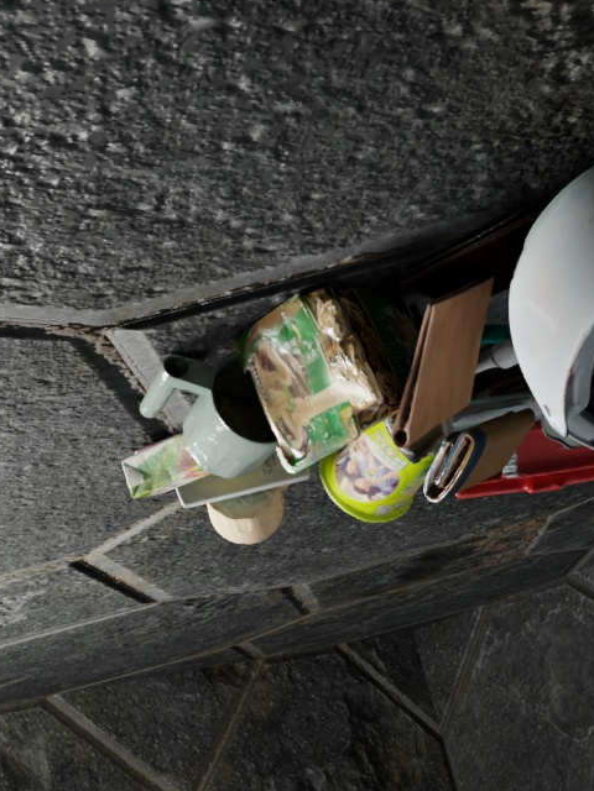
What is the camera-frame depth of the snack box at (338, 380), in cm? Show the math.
Edge pixels: (262, 409), (412, 320)
Actual size parallel to the image plane ~ 13.5 cm
Size in the image = sqrt((412 - 262)**2 + (409 - 320)**2) = 174 px
Focal length ~ 1140 px
Distance from the camera = focal length * actual size / size in the image = 1140 * 13.5 / 174 = 88.4 cm
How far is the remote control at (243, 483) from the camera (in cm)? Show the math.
Edge pixels: (183, 507), (307, 469)
Actual size parallel to the image plane ~ 13.1 cm
Size in the image = sqrt((307 - 183)**2 + (507 - 469)**2) = 130 px
Distance from the camera = focal length * actual size / size in the image = 1140 * 13.1 / 130 = 114.9 cm
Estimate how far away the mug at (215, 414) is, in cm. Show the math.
Edge pixels: (163, 361), (270, 457)
Actual size parallel to the image plane ~ 11.8 cm
Size in the image = sqrt((270 - 163)**2 + (457 - 361)**2) = 144 px
Distance from the camera = focal length * actual size / size in the image = 1140 * 11.8 / 144 = 93.4 cm
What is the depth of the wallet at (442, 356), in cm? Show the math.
Edge pixels: (466, 288), (419, 454)
Actual size parallel to the image plane ~ 12.7 cm
Size in the image = sqrt((466 - 419)**2 + (454 - 288)**2) = 173 px
Distance from the camera = focal length * actual size / size in the image = 1140 * 12.7 / 173 = 83.7 cm
